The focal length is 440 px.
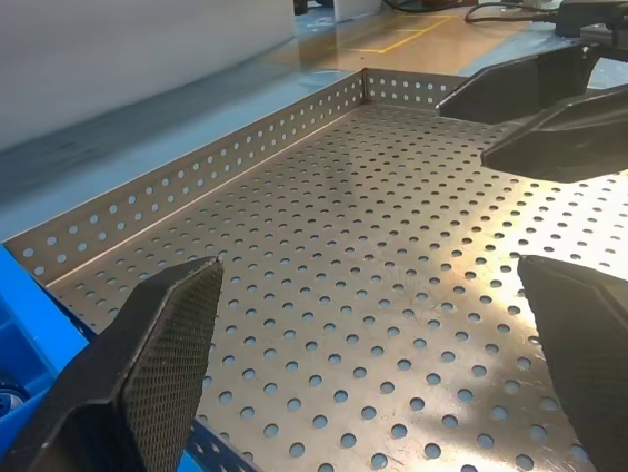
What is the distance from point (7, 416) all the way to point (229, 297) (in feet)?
0.393

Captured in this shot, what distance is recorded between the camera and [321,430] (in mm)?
182

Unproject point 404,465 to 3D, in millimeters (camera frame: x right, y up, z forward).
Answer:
(34, -88, 166)

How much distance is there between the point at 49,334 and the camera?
17.4 cm

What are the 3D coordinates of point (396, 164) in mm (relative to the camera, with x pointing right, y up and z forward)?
(72, 63, 378)

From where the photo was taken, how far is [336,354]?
0.704 ft

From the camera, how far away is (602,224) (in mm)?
271

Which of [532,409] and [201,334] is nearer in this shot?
[201,334]

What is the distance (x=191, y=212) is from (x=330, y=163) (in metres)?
0.129

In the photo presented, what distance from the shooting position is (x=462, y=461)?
0.539ft

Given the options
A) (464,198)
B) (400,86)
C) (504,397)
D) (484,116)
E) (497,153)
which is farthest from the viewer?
(400,86)

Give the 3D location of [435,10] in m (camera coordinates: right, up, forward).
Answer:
(0.276, 0.513, 0.972)

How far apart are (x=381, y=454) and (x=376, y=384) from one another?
1.28 inches

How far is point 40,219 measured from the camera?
0.375 m

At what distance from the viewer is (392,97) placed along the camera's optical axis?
0.497m

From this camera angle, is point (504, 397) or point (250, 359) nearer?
point (504, 397)

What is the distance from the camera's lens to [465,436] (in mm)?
172

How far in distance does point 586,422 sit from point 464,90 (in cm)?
16.9

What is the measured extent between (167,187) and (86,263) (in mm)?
82

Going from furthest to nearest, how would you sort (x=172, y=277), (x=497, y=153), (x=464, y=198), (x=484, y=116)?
(x=464, y=198) → (x=484, y=116) → (x=497, y=153) → (x=172, y=277)

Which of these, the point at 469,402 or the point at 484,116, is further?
the point at 484,116

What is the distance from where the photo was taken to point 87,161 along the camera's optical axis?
0.469 meters

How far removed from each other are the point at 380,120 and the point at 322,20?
676 millimetres
